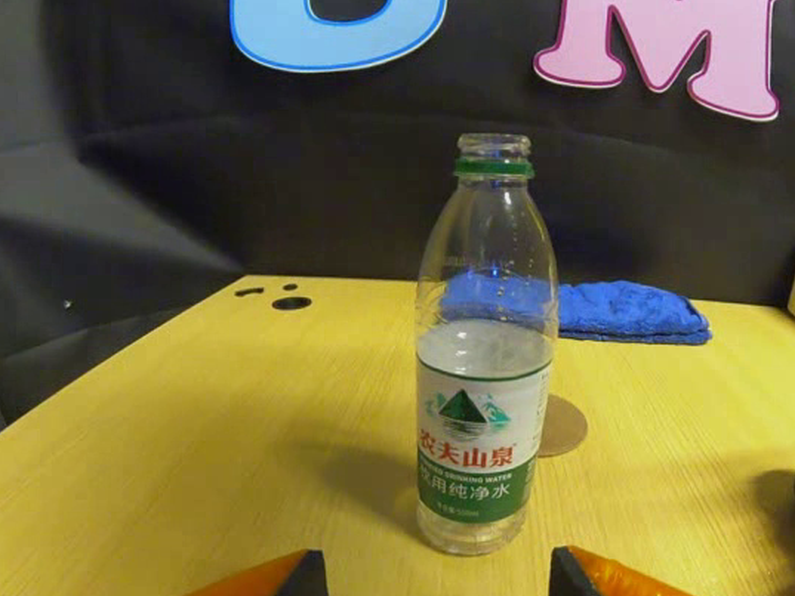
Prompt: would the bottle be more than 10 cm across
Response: no

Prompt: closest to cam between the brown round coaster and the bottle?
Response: Looks like the bottle.

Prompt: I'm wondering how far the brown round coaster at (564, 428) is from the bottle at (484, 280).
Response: Around 22.6 cm, point to point.

